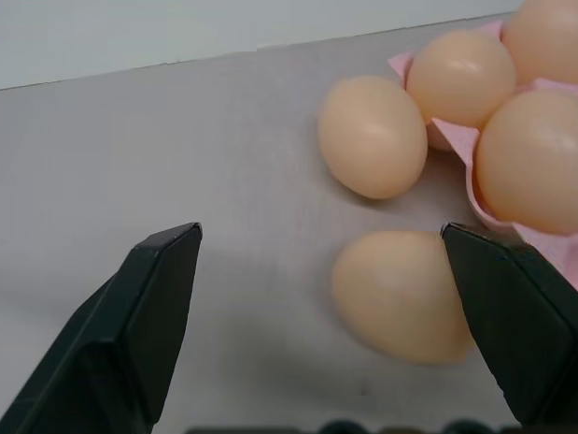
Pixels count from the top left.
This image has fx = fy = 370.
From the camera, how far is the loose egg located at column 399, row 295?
approximately 100 millimetres
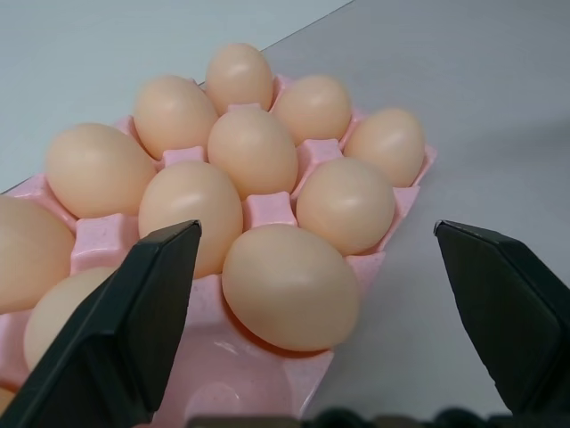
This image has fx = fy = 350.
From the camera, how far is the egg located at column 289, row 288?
approximately 103 millimetres
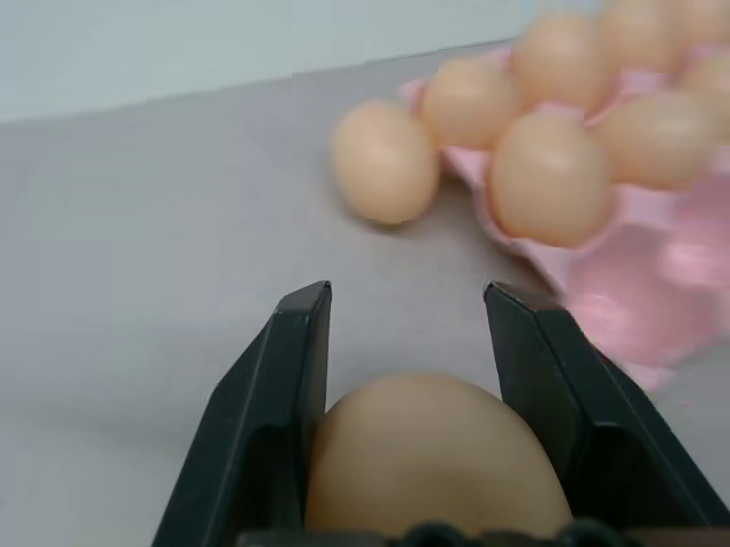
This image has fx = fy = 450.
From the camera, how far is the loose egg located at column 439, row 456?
approximately 66 millimetres
